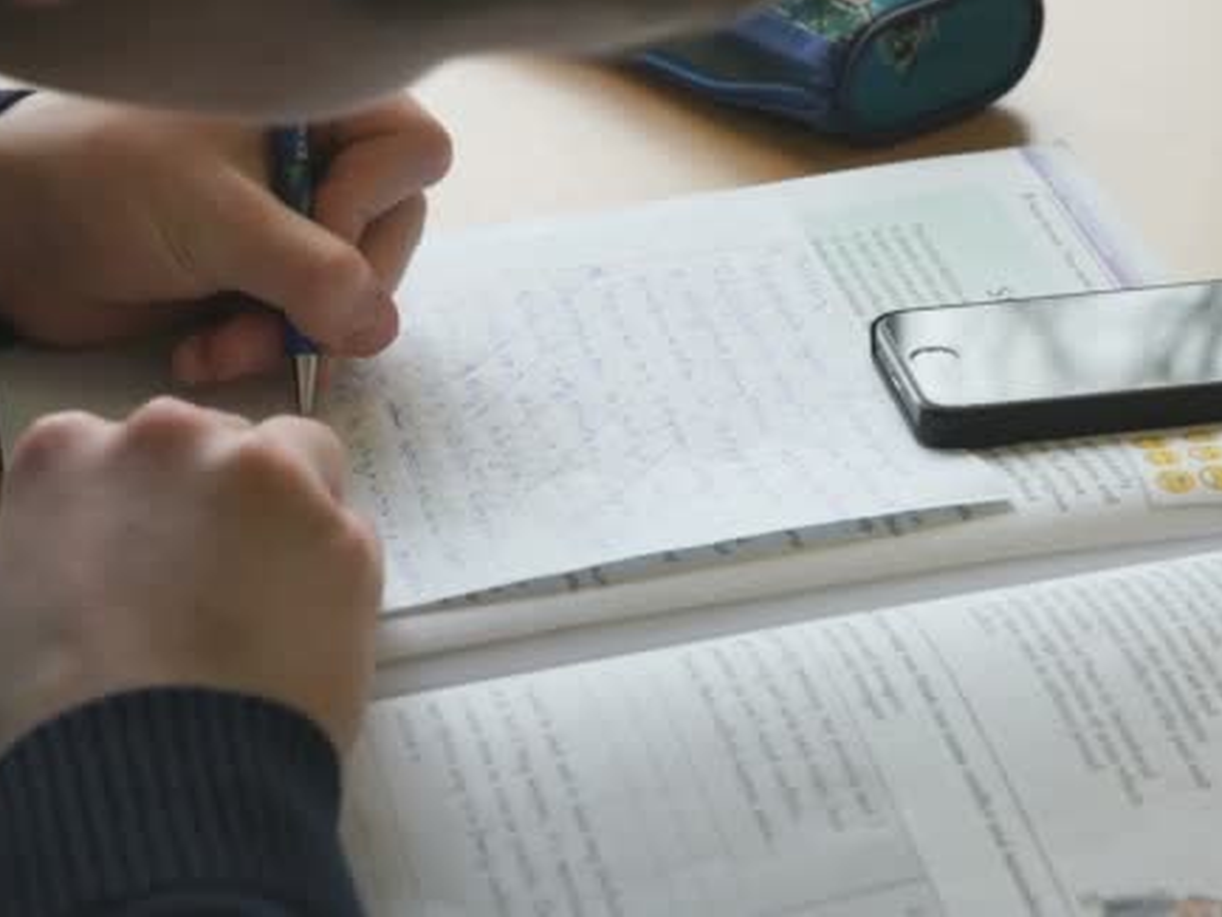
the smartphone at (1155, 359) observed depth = 0.73 meters
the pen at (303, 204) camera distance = 0.77 meters
